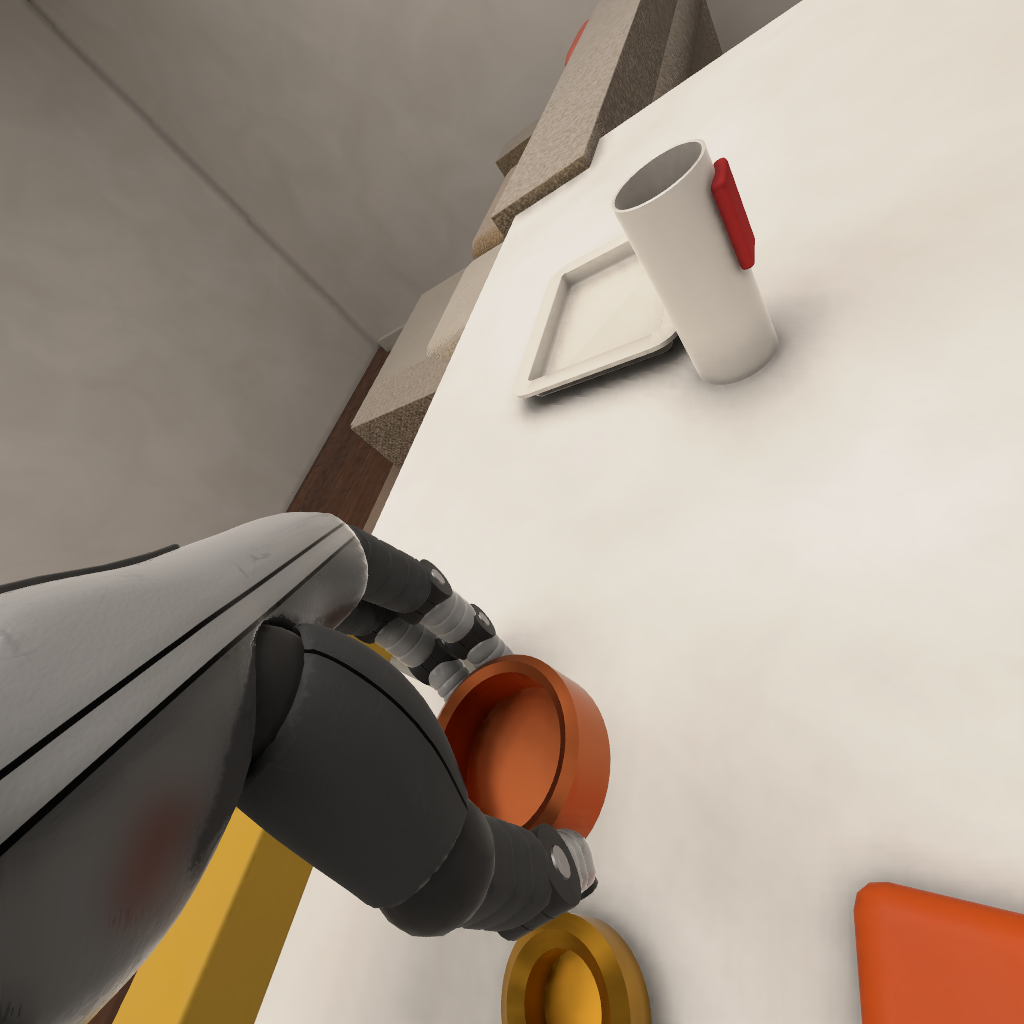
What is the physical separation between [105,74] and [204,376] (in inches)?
64.89

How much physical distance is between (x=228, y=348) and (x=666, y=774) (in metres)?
3.527

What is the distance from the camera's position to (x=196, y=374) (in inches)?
115.11

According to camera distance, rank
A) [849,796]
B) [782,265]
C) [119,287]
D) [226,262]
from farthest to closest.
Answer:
[226,262] → [119,287] → [782,265] → [849,796]

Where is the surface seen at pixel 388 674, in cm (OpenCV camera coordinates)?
(-2.1, 2.7, 8.7)

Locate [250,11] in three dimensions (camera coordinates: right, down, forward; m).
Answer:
(-1.209, -2.313, 2.381)

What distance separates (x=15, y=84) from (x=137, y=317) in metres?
1.133

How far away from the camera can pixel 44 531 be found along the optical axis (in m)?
2.318

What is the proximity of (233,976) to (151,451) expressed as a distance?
10.222 feet

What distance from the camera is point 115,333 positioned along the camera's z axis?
2648mm

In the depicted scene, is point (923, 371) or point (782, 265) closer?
point (923, 371)

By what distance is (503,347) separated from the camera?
24.51 inches

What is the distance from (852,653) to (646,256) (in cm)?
24.1

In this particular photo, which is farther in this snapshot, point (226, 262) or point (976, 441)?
point (226, 262)

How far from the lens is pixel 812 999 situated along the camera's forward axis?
0.585ft

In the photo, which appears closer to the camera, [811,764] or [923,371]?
[811,764]

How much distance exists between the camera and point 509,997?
0.215 m

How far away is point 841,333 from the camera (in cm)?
33.0

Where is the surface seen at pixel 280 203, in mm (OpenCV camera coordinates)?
(-1421, -1894, 3163)

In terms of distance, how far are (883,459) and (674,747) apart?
183 mm

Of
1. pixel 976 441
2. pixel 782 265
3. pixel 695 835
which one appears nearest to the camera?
pixel 695 835

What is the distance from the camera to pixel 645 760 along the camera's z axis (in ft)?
0.840

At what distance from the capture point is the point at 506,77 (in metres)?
2.350
